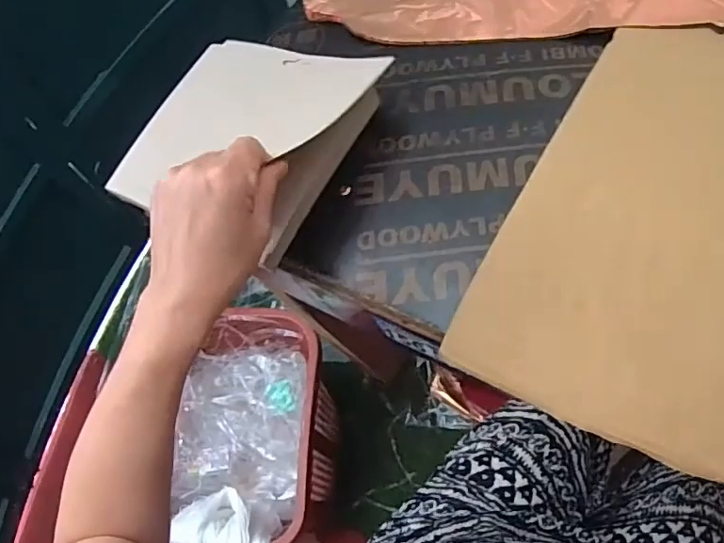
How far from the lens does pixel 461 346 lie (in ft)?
1.217

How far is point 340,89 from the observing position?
418 millimetres

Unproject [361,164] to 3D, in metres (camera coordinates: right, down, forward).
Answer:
(-0.002, -0.084, 0.454)

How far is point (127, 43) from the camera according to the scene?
122.6cm

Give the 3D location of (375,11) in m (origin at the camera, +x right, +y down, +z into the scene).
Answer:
(0.000, -0.246, 0.517)

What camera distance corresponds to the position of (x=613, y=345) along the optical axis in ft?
1.116

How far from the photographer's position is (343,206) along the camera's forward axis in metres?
0.444

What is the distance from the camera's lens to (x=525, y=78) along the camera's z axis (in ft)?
1.478

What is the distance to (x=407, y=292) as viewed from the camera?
40.1cm

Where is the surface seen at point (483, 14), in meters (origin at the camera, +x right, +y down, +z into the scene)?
(0.098, -0.235, 0.482)

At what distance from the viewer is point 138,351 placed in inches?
13.06

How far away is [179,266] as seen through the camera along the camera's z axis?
1.058 feet
